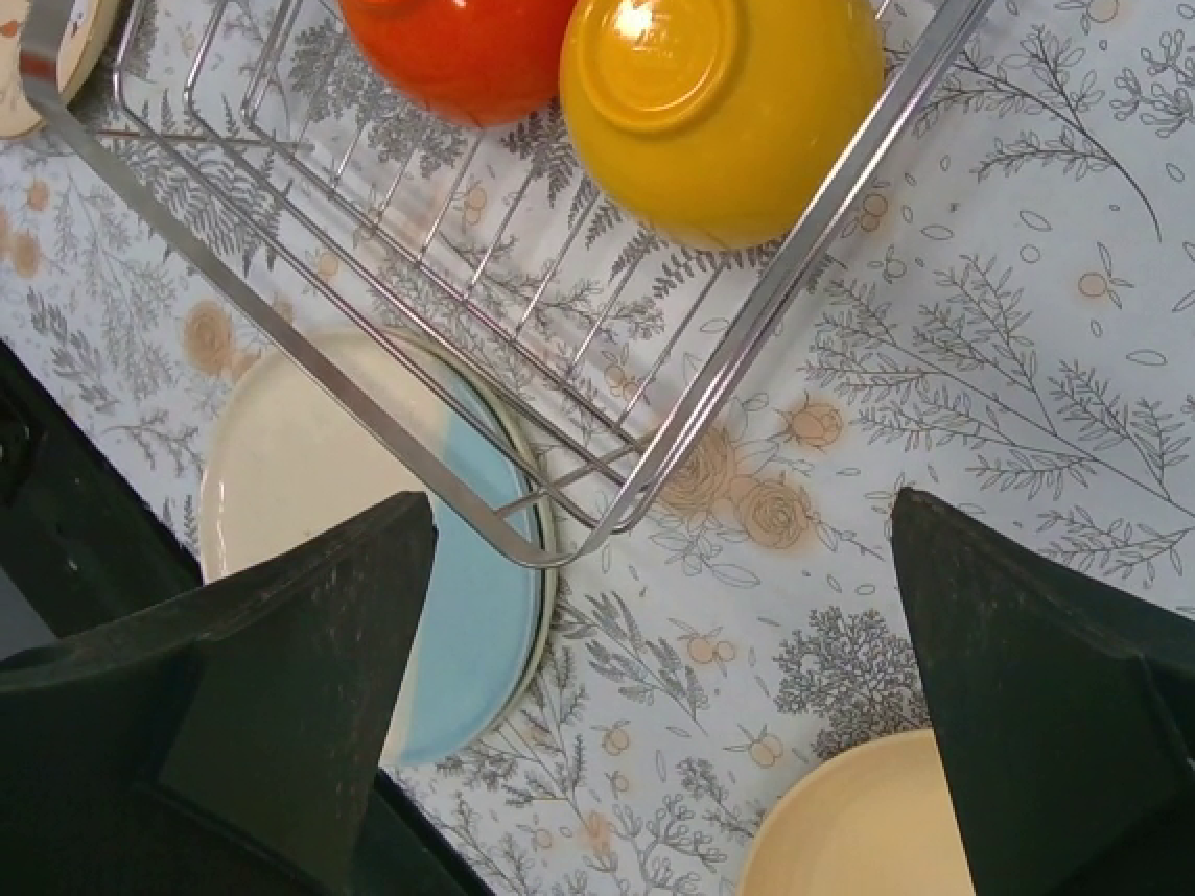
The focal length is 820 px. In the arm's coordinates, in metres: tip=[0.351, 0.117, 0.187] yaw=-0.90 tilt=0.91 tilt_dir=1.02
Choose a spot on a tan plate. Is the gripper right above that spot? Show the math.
Tan plate: pixel (865, 828)
Spot straight below the gripper: (853, 438)
Error right in the image ≈ 0.007 m
Error up in the image ≈ -0.149 m
Image right, in the arm's axes = (cos(yaw), sin(yaw)) = (cos(-0.90), sin(-0.90)) = (0.622, -0.783)
Image up, in the arm's axes = (-sin(yaw), cos(yaw)) = (0.783, 0.622)
Move = error right × image right + error up × image up = 0.007 × (0.622, -0.783) + (-0.149) × (0.783, 0.622) = (-0.112, -0.098) m
Target = tip + move = (0.351, 0.117) + (-0.112, -0.098) = (0.239, 0.019) m
Distance to move = √((-0.112)² + (-0.098)²) = 0.149 m
Lined up (within 0.02 m)? 0.149 ≥ 0.02, so no
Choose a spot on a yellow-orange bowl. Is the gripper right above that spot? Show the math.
Yellow-orange bowl: pixel (721, 55)
Spot straight below the gripper: (853, 438)
Error right in the image ≈ -0.019 m
Error up in the image ≈ 0.113 m
Image right, in the arm's axes = (cos(yaw), sin(yaw)) = (cos(-0.90), sin(-0.90)) = (0.622, -0.783)
Image up, in the arm's axes = (-sin(yaw), cos(yaw)) = (0.783, 0.622)
Move = error right × image right + error up × image up = -0.019 × (0.622, -0.783) + 0.113 × (0.783, 0.622) = (0.077, 0.085) m
Target = tip + move = (0.351, 0.117) + (0.077, 0.085) = (0.428, 0.202) m
Distance to move = √(0.077² + 0.085²) = 0.115 m
Lined up (within 0.02 m)? 0.115 ≥ 0.02, so no
